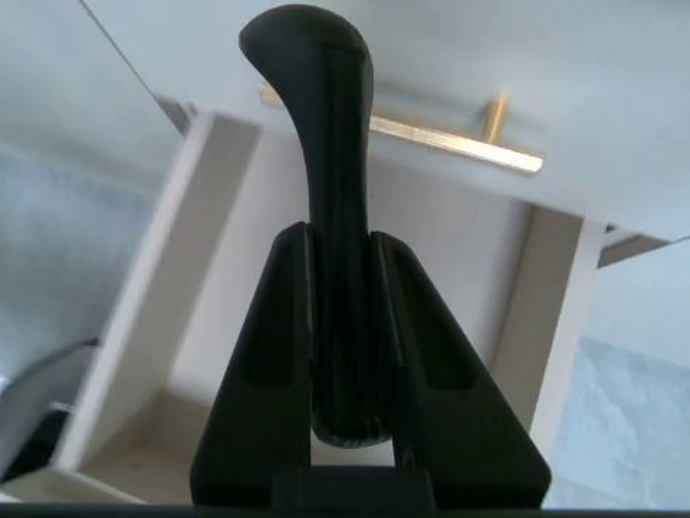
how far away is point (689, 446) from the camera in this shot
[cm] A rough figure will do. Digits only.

83

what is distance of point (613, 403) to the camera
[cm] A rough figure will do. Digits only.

85

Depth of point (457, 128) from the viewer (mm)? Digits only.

267

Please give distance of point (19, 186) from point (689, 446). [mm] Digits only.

1406

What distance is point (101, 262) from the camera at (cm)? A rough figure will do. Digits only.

95

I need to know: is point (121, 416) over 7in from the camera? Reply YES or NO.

YES

